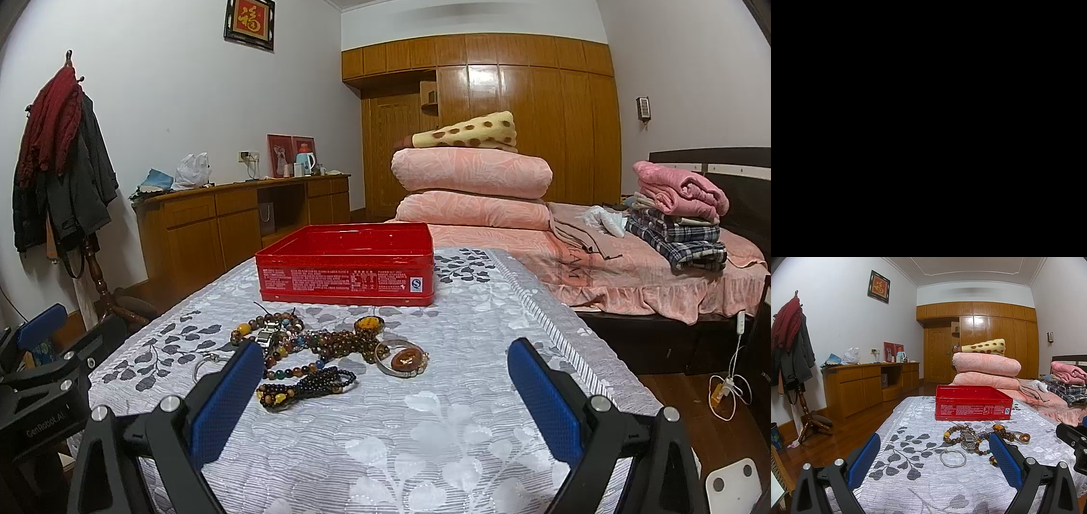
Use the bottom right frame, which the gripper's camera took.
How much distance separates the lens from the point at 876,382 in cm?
187.0

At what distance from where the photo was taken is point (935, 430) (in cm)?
32.1

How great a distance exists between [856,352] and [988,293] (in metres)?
3.691

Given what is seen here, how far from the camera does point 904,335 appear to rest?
3.312 m

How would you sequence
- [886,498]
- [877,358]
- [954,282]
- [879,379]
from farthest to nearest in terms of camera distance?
[954,282] > [877,358] > [879,379] > [886,498]

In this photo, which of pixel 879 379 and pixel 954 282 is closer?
pixel 879 379

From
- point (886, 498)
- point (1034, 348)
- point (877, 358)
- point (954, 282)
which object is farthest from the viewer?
point (954, 282)

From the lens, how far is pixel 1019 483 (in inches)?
1.80

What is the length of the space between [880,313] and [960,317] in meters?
2.133

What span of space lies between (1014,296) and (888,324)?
11.722ft

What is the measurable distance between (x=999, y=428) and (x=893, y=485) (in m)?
0.282

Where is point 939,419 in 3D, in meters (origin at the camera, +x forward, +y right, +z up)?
(0.382, 0.031, -0.099)

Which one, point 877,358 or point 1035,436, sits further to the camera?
point 877,358

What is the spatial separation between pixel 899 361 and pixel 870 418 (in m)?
1.323

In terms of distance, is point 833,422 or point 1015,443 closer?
point 1015,443

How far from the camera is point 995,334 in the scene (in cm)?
307.4

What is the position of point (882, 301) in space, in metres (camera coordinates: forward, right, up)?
(2.313, -1.000, 1.792)

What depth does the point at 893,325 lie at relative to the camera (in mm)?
2802

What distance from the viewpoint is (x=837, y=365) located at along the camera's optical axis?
4.270ft

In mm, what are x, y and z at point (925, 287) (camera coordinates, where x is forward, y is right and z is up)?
(3510, -152, 3180)

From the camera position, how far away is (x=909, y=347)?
11.778 feet

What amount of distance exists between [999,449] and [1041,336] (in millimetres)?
4007

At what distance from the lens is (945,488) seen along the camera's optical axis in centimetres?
14.3
